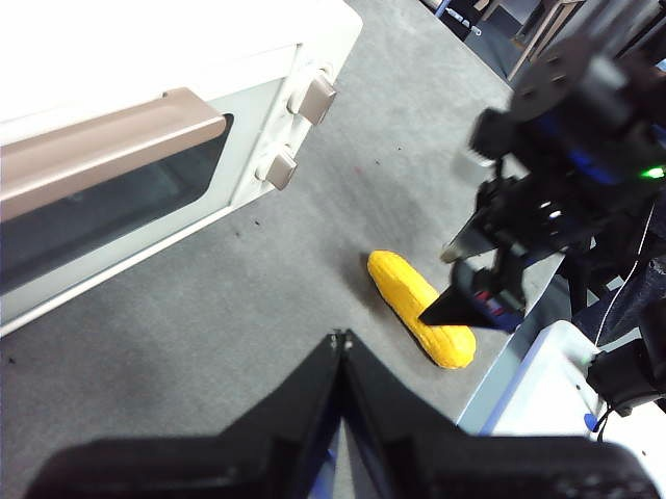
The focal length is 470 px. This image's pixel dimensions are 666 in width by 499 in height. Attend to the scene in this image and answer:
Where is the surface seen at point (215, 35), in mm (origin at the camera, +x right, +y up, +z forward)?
(-62, 107, 237)

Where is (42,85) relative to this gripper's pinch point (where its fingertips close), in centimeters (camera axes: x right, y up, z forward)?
(-11.4, 9.2, 5.5)

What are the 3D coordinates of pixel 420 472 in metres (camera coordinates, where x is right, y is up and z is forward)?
(0.009, -0.024, 0.052)

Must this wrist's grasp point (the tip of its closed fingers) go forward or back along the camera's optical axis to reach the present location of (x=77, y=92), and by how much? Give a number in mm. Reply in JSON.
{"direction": "forward", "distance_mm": 61}

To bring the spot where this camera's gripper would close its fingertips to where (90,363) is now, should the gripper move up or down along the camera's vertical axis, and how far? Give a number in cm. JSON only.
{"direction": "down", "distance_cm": 4.7}

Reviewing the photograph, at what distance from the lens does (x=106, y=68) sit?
0.197 meters

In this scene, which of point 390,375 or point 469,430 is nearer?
point 390,375

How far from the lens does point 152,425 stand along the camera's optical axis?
31.6 cm

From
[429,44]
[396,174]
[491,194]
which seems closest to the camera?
[491,194]

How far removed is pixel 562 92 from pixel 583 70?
0.014 meters

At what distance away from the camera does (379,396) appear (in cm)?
9.1

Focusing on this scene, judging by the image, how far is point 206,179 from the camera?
33.6cm

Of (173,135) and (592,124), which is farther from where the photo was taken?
(592,124)

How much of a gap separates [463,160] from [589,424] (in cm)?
35.7

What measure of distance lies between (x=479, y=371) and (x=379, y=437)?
0.416 meters

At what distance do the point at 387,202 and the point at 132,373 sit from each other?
0.323 m

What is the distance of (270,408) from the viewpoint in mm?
87

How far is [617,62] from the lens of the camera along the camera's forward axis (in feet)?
0.872

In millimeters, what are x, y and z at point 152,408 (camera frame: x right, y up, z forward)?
(-127, -107, 321)

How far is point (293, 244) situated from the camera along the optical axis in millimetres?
449

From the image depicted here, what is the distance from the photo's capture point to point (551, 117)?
0.274 metres

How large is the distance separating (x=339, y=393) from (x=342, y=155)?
46.3cm

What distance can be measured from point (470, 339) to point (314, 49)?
0.287 meters

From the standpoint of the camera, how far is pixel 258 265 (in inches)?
16.49

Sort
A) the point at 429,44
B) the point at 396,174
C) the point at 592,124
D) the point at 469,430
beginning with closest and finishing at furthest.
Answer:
the point at 592,124 → the point at 469,430 → the point at 396,174 → the point at 429,44

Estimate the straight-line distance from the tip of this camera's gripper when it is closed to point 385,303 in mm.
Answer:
339

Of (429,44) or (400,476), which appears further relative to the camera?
(429,44)
